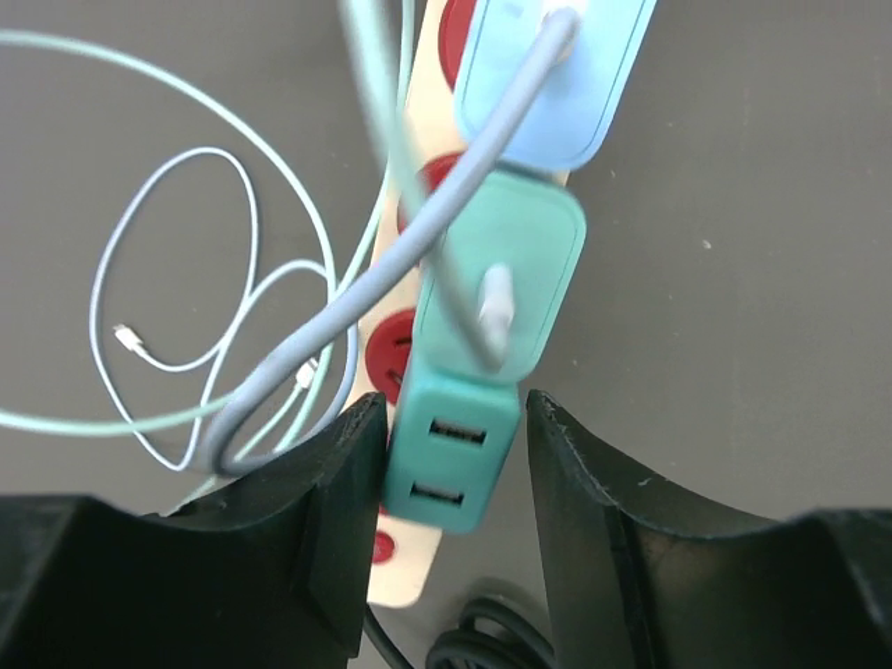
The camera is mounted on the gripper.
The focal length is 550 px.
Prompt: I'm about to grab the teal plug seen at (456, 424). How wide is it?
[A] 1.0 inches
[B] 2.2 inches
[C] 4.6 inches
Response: [A] 1.0 inches

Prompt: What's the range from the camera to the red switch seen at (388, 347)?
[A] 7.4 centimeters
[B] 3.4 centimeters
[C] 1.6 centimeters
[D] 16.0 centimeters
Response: [D] 16.0 centimeters

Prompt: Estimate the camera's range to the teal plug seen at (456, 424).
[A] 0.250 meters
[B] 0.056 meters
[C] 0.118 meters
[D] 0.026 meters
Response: [C] 0.118 meters

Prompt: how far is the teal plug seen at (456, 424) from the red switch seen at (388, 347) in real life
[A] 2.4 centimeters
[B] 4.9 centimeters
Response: [B] 4.9 centimeters

